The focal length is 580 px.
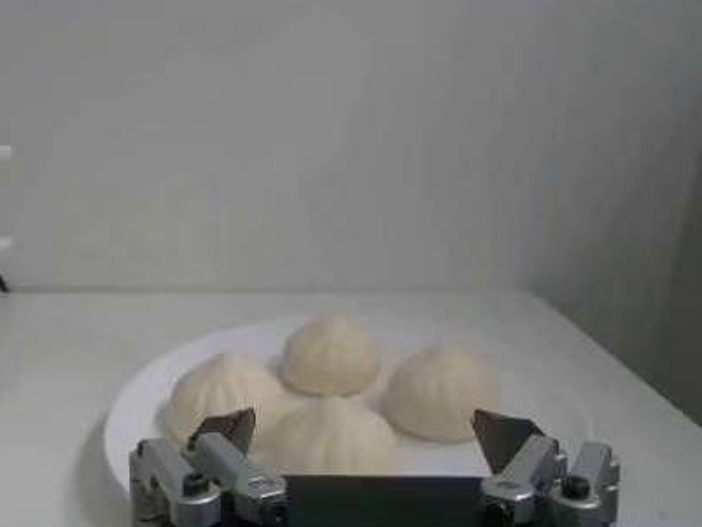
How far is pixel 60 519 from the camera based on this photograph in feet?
0.98

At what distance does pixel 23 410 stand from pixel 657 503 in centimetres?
42.4

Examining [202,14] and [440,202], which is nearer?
[202,14]

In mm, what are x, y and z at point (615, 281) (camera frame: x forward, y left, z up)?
(744, -337, -23)

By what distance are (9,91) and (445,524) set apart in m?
0.68

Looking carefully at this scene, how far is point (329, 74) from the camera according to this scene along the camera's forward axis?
646 mm

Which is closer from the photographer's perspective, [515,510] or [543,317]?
[515,510]

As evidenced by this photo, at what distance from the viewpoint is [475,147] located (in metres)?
0.68

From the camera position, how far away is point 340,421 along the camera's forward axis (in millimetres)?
315

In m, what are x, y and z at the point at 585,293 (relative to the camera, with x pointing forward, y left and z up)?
(0.746, -0.300, -0.038)

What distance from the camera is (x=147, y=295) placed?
67.8 cm

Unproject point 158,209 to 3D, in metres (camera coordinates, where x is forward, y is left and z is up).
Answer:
(0.674, 0.224, 0.063)

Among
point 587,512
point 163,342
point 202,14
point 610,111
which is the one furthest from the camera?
point 610,111

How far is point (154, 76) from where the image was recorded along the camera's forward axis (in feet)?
2.08

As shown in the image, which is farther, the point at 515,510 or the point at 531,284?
the point at 531,284

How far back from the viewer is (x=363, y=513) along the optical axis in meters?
0.15

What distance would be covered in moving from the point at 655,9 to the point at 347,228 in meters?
0.41

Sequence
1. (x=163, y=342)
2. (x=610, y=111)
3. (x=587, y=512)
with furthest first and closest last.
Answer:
(x=610, y=111), (x=163, y=342), (x=587, y=512)

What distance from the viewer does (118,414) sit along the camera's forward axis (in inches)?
13.95

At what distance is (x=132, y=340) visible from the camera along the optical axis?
21.40 inches

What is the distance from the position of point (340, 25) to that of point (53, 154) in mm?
350

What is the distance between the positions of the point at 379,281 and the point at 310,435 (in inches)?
16.61

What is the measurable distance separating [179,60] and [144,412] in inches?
16.31
